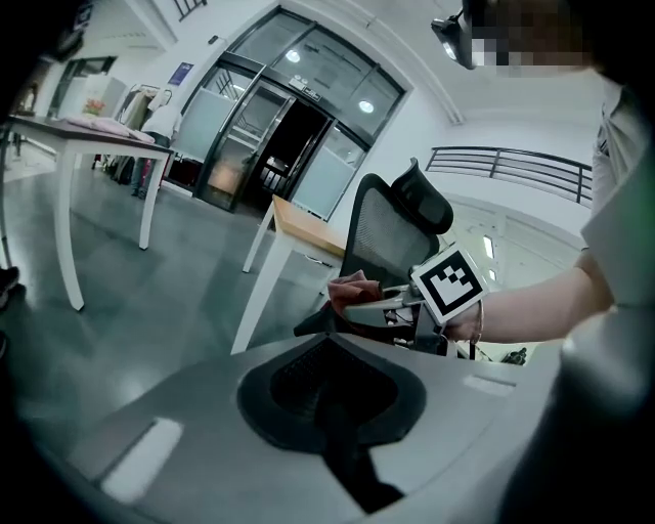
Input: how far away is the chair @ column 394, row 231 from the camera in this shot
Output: The camera is separated from the chair @ column 394, row 231 by 0.48m.
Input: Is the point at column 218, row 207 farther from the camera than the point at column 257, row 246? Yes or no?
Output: Yes
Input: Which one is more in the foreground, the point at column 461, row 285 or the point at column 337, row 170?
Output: Comparing the point at column 461, row 285 with the point at column 337, row 170, the nearer to the camera is the point at column 461, row 285.
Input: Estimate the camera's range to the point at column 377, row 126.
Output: From where the picture was taken, the point at column 377, row 126 is about 2.58m away.
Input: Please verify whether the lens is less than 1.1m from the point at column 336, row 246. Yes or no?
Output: Yes
